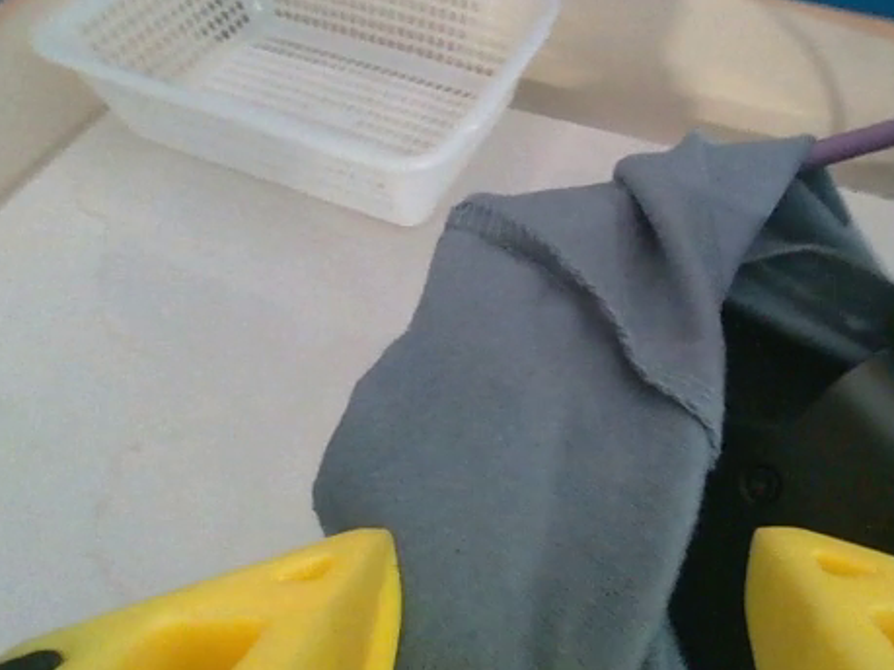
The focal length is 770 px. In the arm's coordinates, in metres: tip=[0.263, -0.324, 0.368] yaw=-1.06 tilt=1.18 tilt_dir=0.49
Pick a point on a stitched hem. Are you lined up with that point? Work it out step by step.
Stitched hem: pixel (581, 287)
Spot straight below the gripper: below the image
Offset right in the image ≈ 0.001 m
Offset up in the image ≈ 0.050 m
Image right, in the arm's axes = (cos(yaw), sin(yaw)) = (cos(-1.06), sin(-1.06)) = (0.489, -0.872)
Image up, in the arm's axes = (-sin(yaw), cos(yaw)) = (0.872, 0.489)
Move = offset right · image right + offset up · image up = 0.001 · (0.489, -0.872) + 0.050 · (0.872, 0.489) = (0.044, 0.024) m
Goal = tip + move = (0.263, -0.324) + (0.044, 0.024) = (0.307, -0.300) m
Length of the move = √(0.044² + 0.024²) = 0.050 m
Lined up (within 0.02 m)? 0.050 ≥ 0.02, so no
